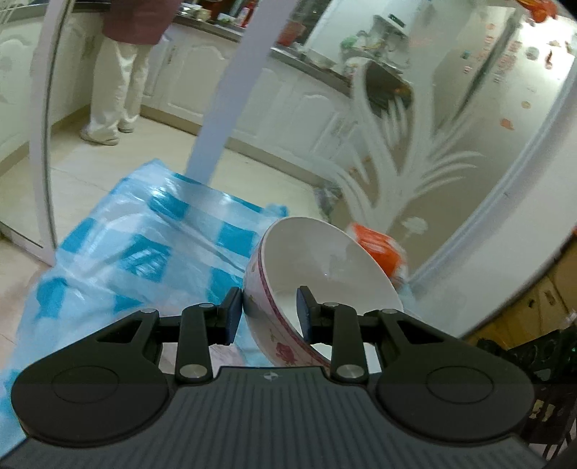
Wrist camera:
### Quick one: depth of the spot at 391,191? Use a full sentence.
The spot at 391,191 has a depth from the camera of 468 millimeters.

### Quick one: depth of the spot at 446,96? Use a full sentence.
The spot at 446,96 has a depth from the camera of 341 millimeters.

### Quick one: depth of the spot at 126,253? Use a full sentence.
The spot at 126,253 has a depth from the camera of 243 millimeters.

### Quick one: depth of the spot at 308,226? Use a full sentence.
The spot at 308,226 has a depth from the camera of 175 millimeters.

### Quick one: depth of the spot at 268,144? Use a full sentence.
The spot at 268,144 has a depth from the camera of 1555 millimeters.

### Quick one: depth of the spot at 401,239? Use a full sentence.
The spot at 401,239 has a depth from the camera of 547 millimeters.

